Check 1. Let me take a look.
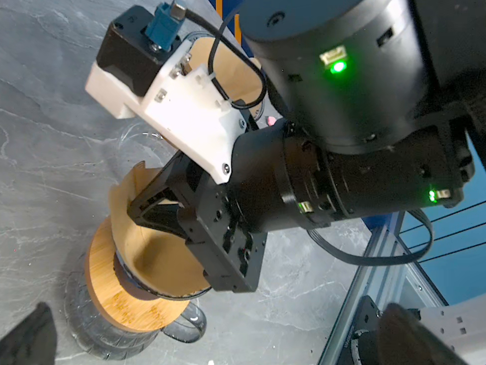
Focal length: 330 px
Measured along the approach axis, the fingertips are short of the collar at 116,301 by 116 mm.
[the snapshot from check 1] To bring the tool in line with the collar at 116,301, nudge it left.
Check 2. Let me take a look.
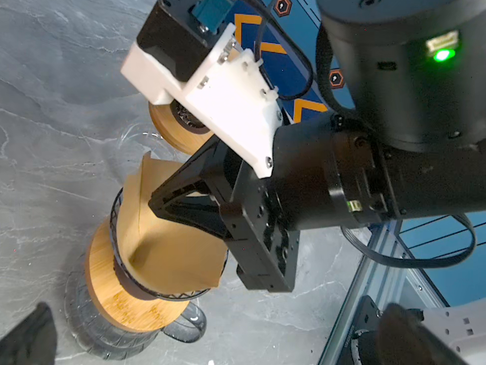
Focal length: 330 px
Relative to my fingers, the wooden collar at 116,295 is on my left.
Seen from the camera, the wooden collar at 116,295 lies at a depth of 256 mm.
